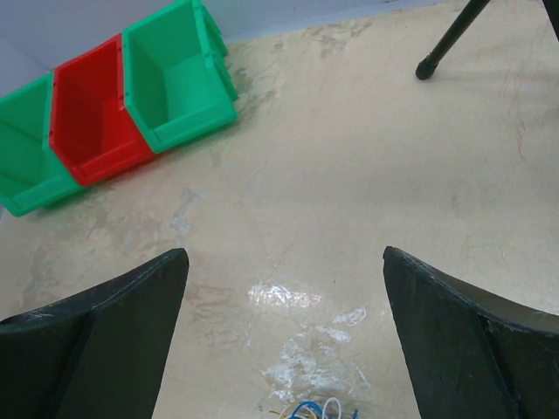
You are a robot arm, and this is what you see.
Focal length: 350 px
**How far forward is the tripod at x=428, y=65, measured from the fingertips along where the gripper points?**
I'd say 10.5 inches.

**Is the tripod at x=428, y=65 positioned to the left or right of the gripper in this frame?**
Right!

